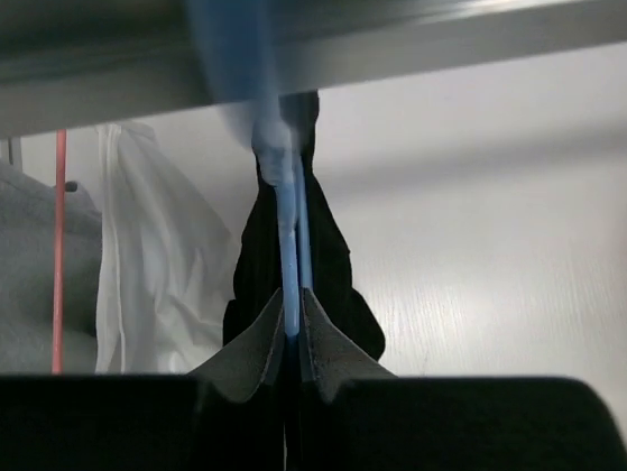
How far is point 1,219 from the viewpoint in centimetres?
25.0

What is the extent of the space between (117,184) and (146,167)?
3.7 centimetres

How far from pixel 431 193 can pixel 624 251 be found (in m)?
0.24

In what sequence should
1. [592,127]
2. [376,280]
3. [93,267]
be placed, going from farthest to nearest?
1. [592,127]
2. [376,280]
3. [93,267]

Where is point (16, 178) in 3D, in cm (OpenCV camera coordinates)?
(-19.0, -3.6, 27.2)

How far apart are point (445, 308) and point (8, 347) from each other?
16.80 inches

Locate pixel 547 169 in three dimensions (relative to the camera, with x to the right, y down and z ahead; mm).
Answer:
(286, -80, 545)

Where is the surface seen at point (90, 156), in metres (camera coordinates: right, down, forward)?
(-0.269, -0.095, 0.520)

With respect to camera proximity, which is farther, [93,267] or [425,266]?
[425,266]

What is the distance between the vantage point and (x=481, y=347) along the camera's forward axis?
1.672ft

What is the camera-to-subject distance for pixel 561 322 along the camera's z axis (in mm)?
518

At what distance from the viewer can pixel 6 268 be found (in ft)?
0.81

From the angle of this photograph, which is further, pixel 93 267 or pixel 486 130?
pixel 486 130

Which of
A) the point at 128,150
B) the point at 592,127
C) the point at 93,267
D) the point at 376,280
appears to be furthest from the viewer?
the point at 592,127

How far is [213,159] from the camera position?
0.53 m

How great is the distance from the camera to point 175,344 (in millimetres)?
433

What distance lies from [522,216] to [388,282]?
0.18m

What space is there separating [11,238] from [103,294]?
0.06m

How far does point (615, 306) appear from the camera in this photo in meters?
0.53

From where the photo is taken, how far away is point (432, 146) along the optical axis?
0.54 metres

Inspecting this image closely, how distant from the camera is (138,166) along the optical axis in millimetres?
298

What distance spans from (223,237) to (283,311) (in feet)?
1.26
